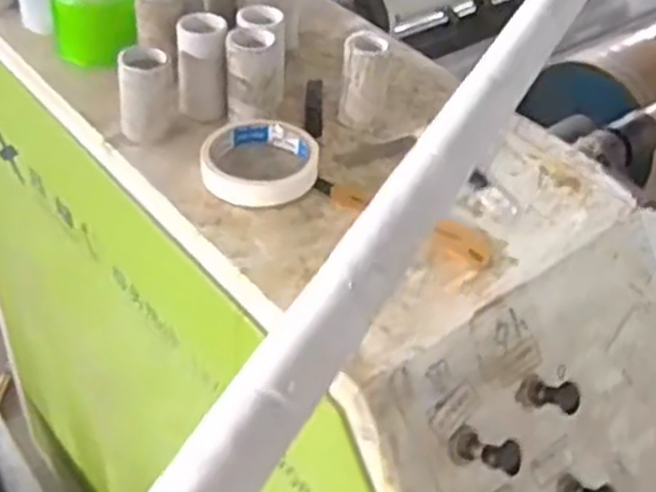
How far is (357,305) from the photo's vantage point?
463mm

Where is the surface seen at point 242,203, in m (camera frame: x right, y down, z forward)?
(-0.064, -0.033, 0.652)

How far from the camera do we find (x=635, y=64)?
983 millimetres

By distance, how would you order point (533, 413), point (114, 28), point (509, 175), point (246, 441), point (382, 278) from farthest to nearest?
point (114, 28) → point (509, 175) → point (533, 413) → point (382, 278) → point (246, 441)

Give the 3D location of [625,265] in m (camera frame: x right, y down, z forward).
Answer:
(0.239, 0.015, 0.668)

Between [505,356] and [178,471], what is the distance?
0.277 metres

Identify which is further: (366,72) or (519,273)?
(366,72)

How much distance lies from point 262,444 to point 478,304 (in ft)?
0.763

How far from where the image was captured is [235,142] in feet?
2.301

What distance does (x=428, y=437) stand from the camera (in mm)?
555

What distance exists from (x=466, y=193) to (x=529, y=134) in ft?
0.386

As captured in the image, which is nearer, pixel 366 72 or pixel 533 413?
pixel 533 413

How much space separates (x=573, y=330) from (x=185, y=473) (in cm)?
34.8

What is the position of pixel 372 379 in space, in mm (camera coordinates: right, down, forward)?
(28, 82, 533)

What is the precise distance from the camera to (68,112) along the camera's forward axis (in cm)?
72.3

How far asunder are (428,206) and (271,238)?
155 mm

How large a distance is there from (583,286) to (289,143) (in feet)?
0.861

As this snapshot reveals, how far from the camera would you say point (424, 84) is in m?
0.807

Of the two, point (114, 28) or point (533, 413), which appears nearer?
point (533, 413)

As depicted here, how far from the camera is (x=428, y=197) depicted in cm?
51.3

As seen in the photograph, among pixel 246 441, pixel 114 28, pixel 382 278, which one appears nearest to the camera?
pixel 246 441

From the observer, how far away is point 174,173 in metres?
0.675

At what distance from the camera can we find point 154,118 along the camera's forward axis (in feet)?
2.294
